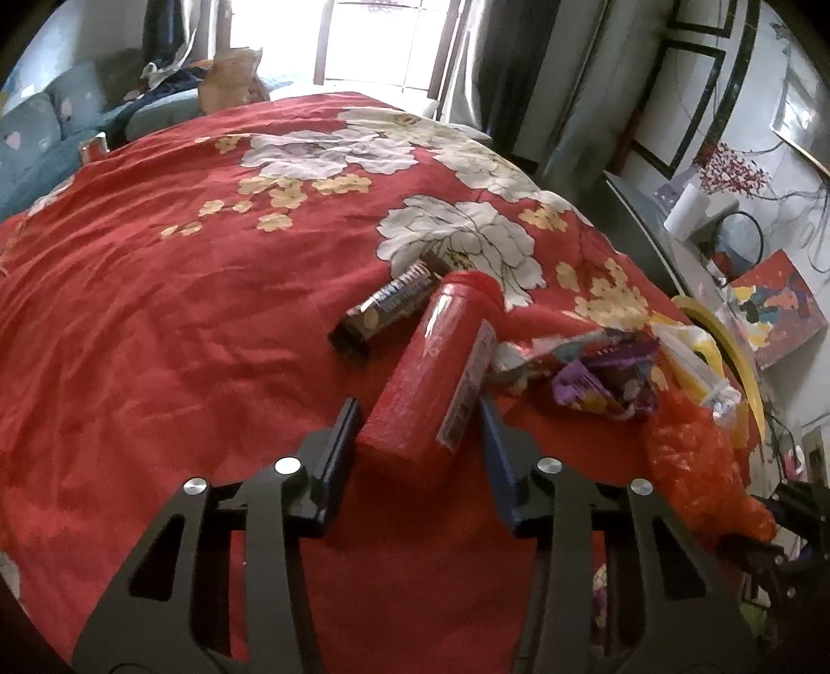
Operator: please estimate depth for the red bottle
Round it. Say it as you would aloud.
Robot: Eleven centimetres
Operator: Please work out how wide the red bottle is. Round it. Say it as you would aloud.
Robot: Three centimetres
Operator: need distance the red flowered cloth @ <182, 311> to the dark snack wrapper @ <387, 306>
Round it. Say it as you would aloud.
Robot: Ten centimetres
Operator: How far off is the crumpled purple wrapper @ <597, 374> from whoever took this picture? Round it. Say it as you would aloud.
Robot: Twelve centimetres
